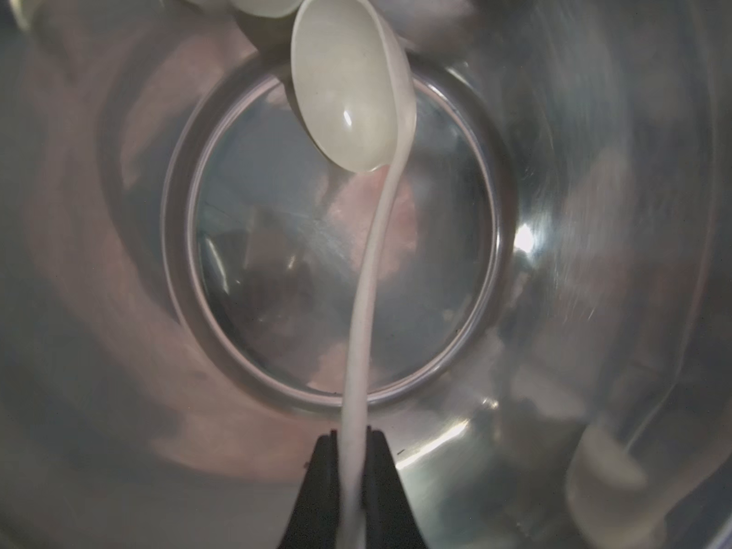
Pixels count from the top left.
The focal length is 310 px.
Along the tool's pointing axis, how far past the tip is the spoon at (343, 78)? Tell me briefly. About 0.094m, forward only.
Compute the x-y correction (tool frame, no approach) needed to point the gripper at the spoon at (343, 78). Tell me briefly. Shift 0.002m left and 0.100m up.
